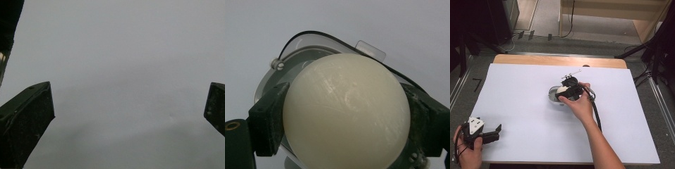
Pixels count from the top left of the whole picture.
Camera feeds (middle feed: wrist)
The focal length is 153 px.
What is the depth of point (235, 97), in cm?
17.9
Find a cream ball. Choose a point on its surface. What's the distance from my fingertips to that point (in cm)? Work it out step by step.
Where the fingertips would meet: at (341, 93), depth ≈ 11.2 cm
Cream ball: at (346, 112), depth ≈ 7.0 cm
Ahead = object depth - fingertip depth = 7.0 - 11.2 = -4.2 cm
Right of the fingertips ≈ -0.1 cm
Down from the fingertips ≈ 0.7 cm
Distance = √(ahead² + right² + down²) = √((-4.2)² + (-0.1)² + 0.7²) = 4.3 cm
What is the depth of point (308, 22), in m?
0.193
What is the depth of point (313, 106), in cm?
7.4
